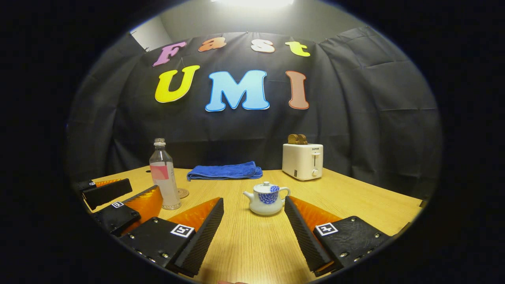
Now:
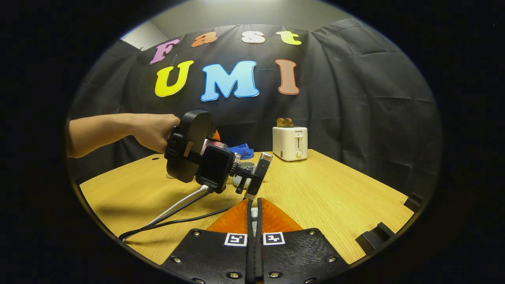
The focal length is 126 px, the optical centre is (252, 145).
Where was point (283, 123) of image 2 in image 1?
[296, 140]
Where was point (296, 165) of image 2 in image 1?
[312, 184]
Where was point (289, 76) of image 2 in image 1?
[299, 89]
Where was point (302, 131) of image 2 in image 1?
[319, 149]
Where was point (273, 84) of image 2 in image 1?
[283, 97]
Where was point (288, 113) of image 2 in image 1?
[298, 129]
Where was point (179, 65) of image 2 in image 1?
[183, 69]
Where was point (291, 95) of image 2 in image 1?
[301, 109]
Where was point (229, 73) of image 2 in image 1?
[237, 82]
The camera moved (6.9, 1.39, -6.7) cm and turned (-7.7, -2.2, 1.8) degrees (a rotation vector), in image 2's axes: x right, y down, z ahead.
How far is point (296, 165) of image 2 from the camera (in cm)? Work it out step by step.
Match in image 1: (312, 184)
Lens distortion: too large to triangulate
Estimated depth ≈ 49.4 cm
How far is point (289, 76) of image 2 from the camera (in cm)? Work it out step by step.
Match in image 1: (299, 89)
Lens distortion: too large to triangulate
Estimated depth ≈ 69.4 cm
